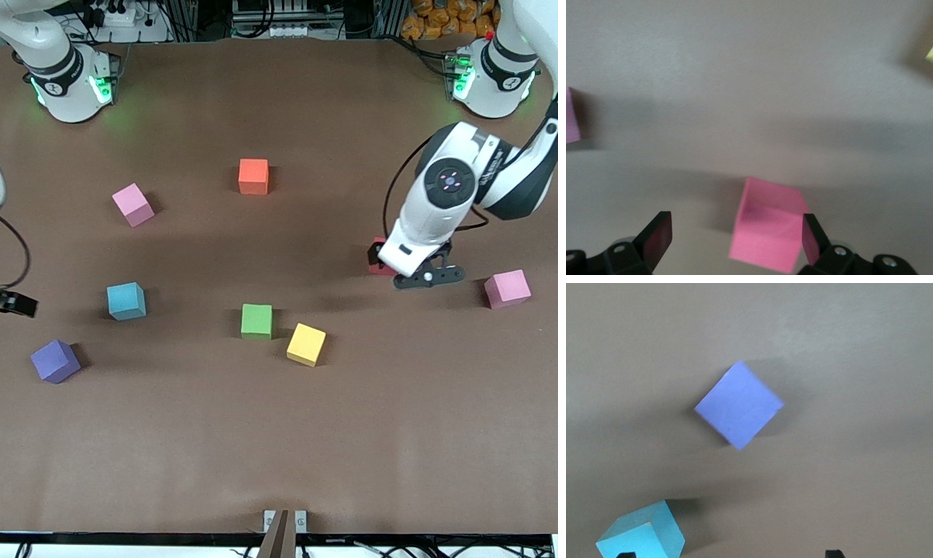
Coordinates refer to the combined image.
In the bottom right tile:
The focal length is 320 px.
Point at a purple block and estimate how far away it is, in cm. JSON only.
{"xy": [739, 405], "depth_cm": 29.3}
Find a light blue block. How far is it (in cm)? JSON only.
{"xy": [645, 541], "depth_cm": 31.5}
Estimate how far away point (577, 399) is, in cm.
34.7
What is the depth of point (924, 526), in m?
0.382
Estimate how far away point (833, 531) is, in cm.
38.2
